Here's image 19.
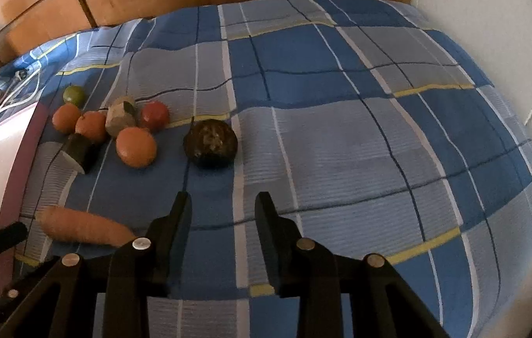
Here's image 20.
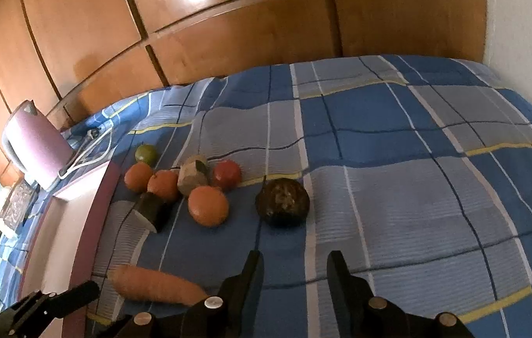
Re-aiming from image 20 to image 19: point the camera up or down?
Down.
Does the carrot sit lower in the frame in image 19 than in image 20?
No.
